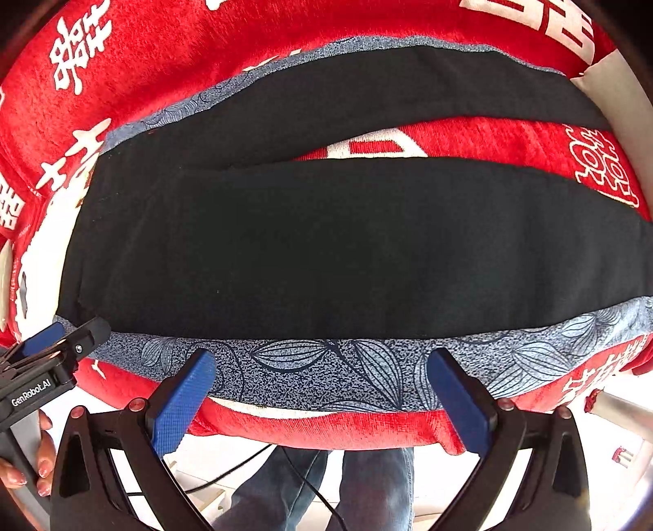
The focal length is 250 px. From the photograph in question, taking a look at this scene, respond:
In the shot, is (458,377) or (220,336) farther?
(220,336)

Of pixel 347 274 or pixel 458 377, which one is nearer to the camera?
pixel 458 377

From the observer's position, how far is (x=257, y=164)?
18.5 cm

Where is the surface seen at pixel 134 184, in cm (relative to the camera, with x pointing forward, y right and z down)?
(22.6, -22.3, -10.8)

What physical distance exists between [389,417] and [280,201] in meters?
0.17

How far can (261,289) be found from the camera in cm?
16.5

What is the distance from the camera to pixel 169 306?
0.577 ft

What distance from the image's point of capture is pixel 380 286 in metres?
0.15

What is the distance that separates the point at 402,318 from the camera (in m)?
0.15

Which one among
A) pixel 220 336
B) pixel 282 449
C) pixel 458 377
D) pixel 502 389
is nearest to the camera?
pixel 458 377

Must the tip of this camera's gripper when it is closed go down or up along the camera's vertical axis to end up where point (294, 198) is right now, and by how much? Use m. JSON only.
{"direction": "up", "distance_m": 0.087}

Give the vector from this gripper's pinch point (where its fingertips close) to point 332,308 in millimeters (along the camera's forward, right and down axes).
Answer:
(27, 6, -16)

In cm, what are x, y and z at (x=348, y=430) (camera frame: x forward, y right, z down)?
(16.5, 2.0, 11.7)

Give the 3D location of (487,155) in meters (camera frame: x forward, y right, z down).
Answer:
(0.157, 0.136, -0.098)

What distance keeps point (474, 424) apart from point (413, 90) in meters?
0.25

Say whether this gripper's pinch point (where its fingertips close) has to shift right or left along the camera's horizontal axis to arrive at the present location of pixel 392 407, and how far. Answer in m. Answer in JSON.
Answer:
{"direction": "right", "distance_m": 0.044}

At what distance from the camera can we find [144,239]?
0.642 ft

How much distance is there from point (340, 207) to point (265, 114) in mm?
132

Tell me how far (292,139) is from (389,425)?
23.4 centimetres

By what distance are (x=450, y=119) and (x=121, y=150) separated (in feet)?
1.35

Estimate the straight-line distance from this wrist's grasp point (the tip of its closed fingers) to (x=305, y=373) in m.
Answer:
0.04

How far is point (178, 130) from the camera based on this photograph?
9.41 inches

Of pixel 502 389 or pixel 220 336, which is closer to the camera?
pixel 502 389

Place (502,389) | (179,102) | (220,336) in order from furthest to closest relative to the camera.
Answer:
(179,102) > (220,336) > (502,389)

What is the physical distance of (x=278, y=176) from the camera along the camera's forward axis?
0.17m

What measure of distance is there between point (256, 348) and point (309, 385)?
0.140 ft

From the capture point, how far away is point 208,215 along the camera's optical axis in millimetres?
177
